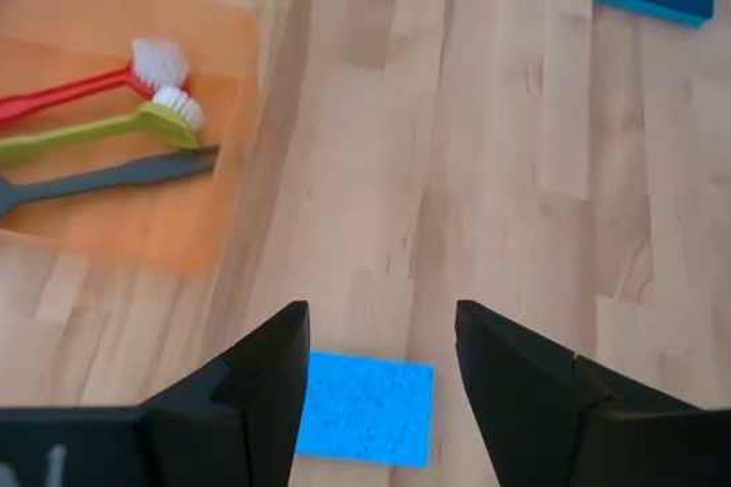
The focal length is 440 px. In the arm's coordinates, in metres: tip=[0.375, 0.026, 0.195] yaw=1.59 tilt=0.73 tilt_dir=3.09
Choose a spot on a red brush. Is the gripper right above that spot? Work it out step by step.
Red brush: pixel (157, 69)
Spot straight below the gripper: (345, 383)
Offset right in the image ≈ -0.138 m
Offset up in the image ≈ 0.215 m
Image right, in the arm's axes = (cos(yaw), sin(yaw)) = (cos(1.59), sin(1.59)) = (-0.019, 1.000)
Image up, in the arm's axes = (-sin(yaw), cos(yaw)) = (-1.000, -0.019)
Move = offset right × image right + offset up × image up = -0.138 × (-0.019, 1.000) + 0.215 × (-1.000, -0.019) = (-0.212, -0.142) m
Goal = tip + move = (0.375, 0.026) + (-0.212, -0.142) = (0.163, -0.116) m
Distance to move = √((-0.212)² + (-0.142)²) = 0.255 m
Lined up (within 0.02 m)? 0.255 ≥ 0.02, so no
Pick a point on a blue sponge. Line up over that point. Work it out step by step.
Blue sponge: pixel (367, 407)
Spot straight below the gripper: (345, 383)
Offset right in the image ≈ 0.014 m
Offset up in the image ≈ -0.014 m
Image right, in the arm's axes = (cos(yaw), sin(yaw)) = (cos(1.59), sin(1.59)) = (-0.019, 1.000)
Image up, in the arm's axes = (-sin(yaw), cos(yaw)) = (-1.000, -0.019)
Move = offset right × image right + offset up × image up = 0.014 × (-0.019, 1.000) + (-0.014) × (-1.000, -0.019) = (0.014, 0.014) m
Goal = tip + move = (0.375, 0.026) + (0.014, 0.014) = (0.389, 0.040) m
Distance to move = √(0.014² + 0.014²) = 0.01980 m
Lined up already (within 0.02 m)? 0.01980 < 0.02, so yes
